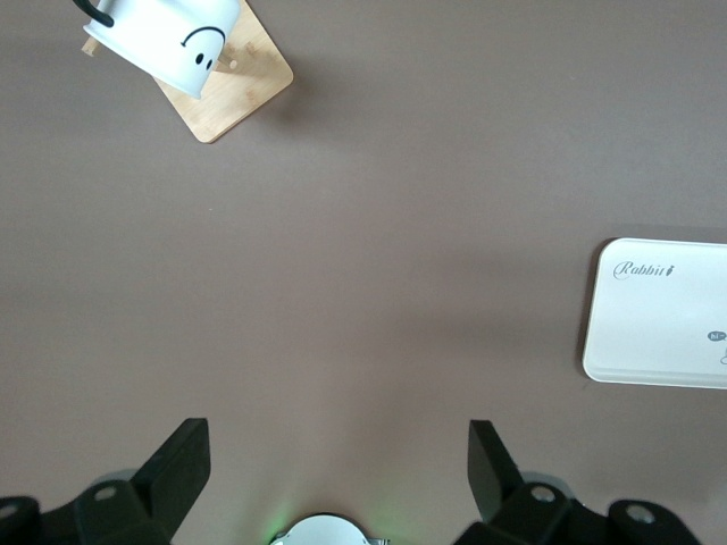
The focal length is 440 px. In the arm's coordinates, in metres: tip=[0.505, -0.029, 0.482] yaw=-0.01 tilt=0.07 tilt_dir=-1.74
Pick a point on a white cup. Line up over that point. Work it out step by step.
White cup: at (173, 39)
Spot straight below the gripper: (364, 266)
Offset right in the image ≈ -0.135 m
Offset up in the image ≈ 0.216 m
Image right, in the arm's axes = (cos(yaw), sin(yaw)) = (cos(-0.01), sin(-0.01)) = (1.000, -0.010)
Image up, in the arm's axes = (-sin(yaw), cos(yaw)) = (0.010, 1.000)
Move = offset right × image right + offset up × image up = -0.135 × (1.000, -0.010) + 0.216 × (0.010, 1.000) = (-0.133, 0.217) m
Target = tip + move = (0.505, -0.029) + (-0.133, 0.217) = (0.372, 0.188) m
Distance to move = √((-0.133)² + 0.217²) = 0.255 m
Lined up to begin with (within 0.02 m)? 0.255 ≥ 0.02, so no
